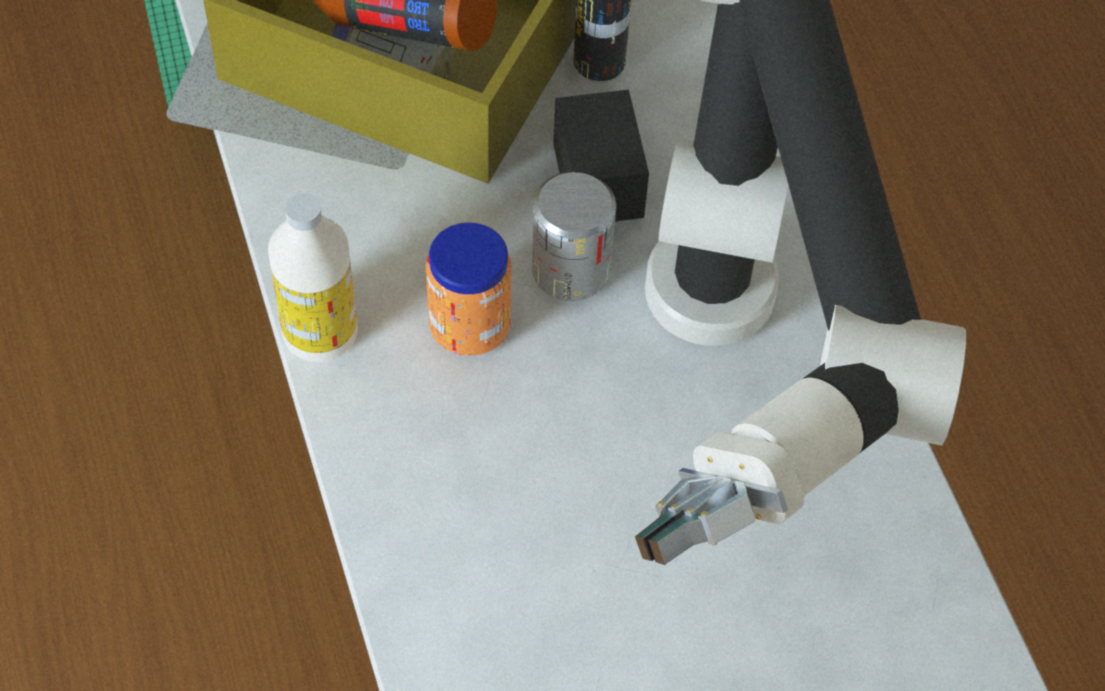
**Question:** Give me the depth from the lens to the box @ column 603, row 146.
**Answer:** 186 cm

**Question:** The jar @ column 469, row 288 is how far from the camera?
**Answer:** 172 cm

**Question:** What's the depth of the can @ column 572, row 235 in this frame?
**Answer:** 176 cm

